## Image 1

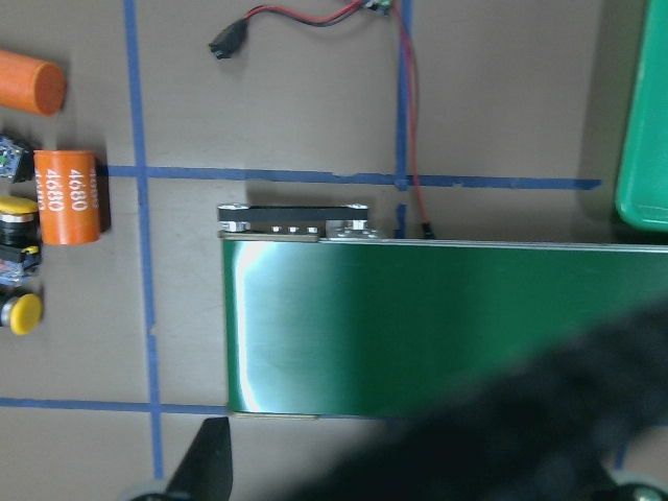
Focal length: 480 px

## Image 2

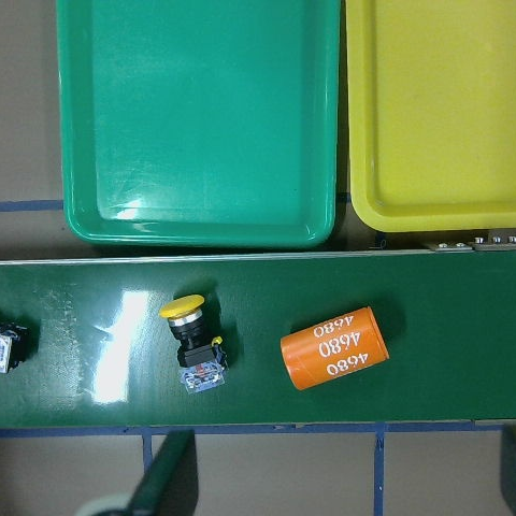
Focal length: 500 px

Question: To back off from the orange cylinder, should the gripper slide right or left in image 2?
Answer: Left.

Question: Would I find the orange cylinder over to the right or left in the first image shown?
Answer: Left.

